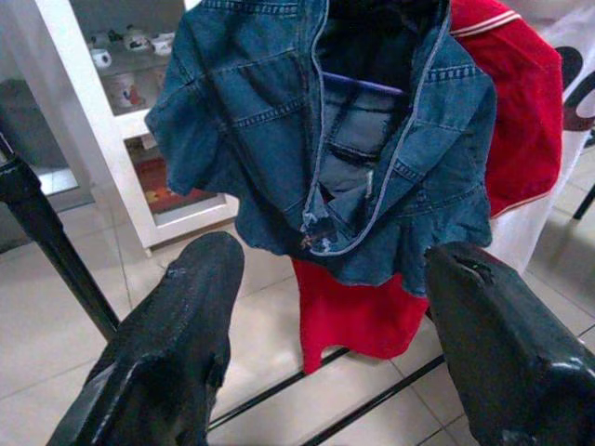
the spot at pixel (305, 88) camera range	38 centimetres
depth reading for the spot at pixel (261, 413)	85 centimetres
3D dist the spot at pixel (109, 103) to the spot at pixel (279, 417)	84 centimetres
